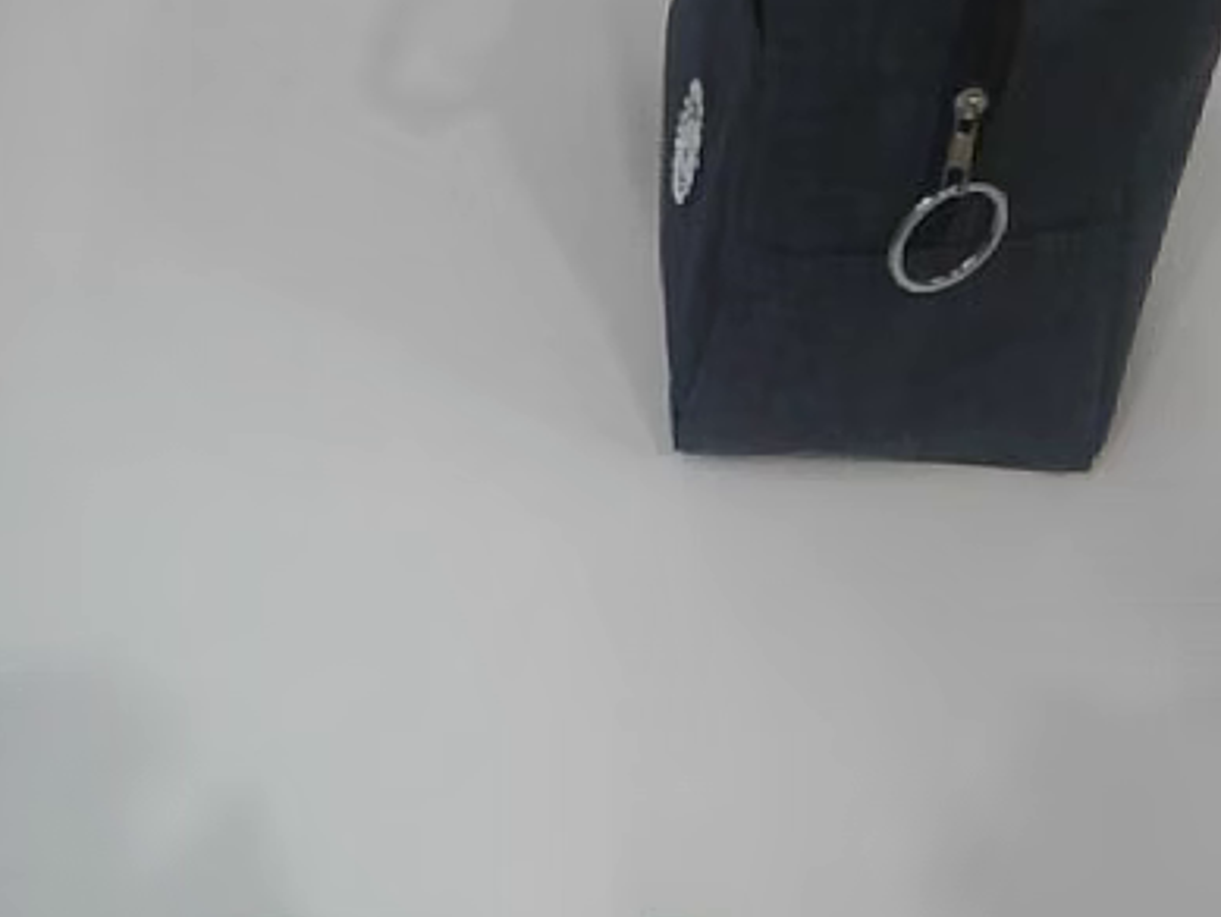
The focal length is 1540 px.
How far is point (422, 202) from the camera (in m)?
0.55
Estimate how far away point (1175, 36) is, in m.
0.35
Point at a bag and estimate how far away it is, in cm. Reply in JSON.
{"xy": [936, 124], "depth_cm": 36.6}
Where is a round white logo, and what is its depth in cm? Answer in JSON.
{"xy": [692, 117], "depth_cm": 44.5}
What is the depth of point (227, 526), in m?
0.47
